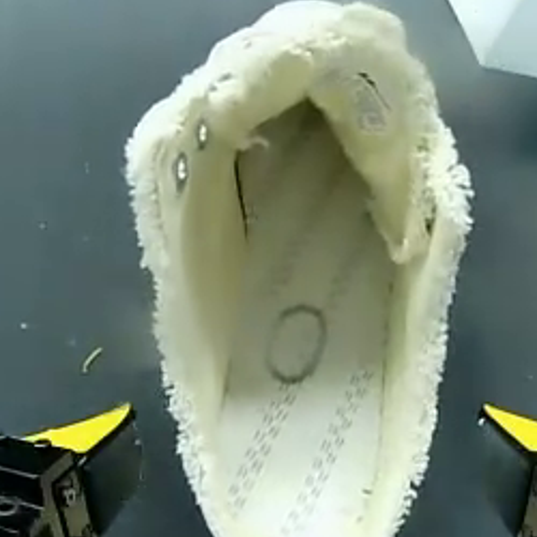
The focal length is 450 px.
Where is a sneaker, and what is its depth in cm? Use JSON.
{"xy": [299, 288], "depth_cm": 18.7}
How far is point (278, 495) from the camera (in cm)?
15.0
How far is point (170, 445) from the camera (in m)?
0.162
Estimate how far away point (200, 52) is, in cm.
24.8
